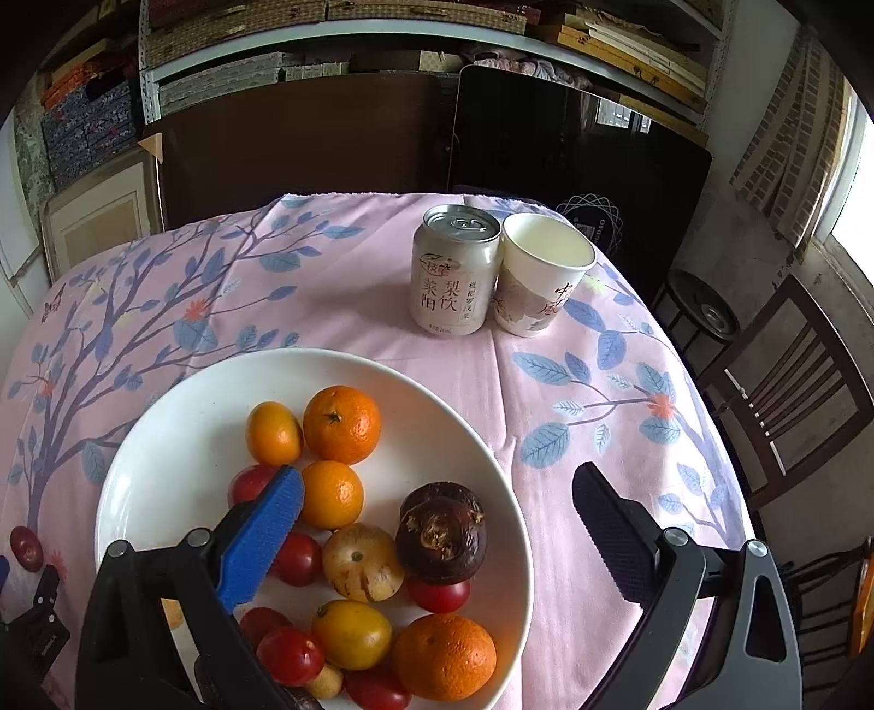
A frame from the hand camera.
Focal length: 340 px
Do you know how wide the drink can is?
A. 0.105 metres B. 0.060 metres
B
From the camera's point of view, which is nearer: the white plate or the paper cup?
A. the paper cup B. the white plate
B
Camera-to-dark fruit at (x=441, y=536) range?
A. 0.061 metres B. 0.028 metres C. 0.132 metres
C
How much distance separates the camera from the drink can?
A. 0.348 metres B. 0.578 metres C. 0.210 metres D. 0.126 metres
C
